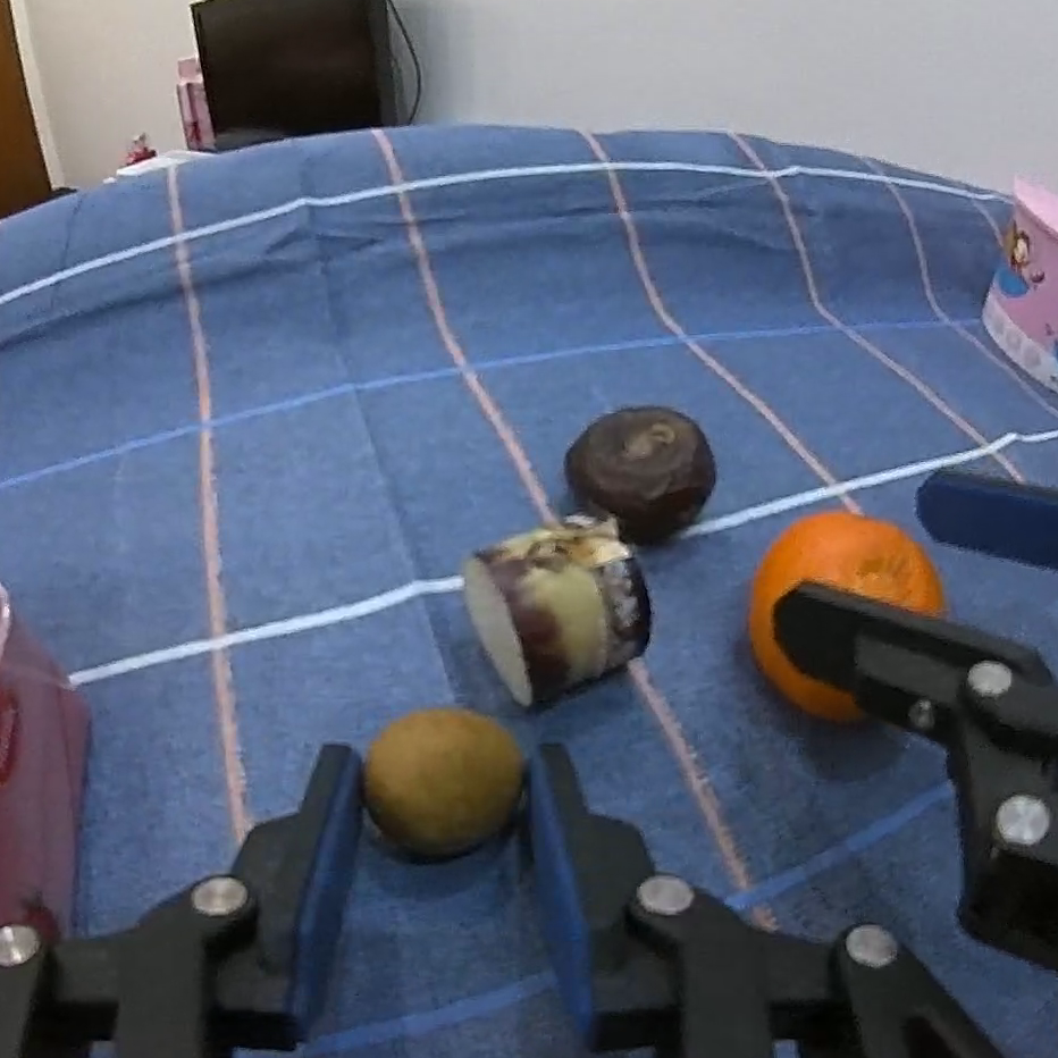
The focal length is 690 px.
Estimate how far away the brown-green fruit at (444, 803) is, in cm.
12.0
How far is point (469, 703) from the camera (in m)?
0.143
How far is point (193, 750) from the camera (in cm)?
13.8
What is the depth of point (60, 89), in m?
2.532
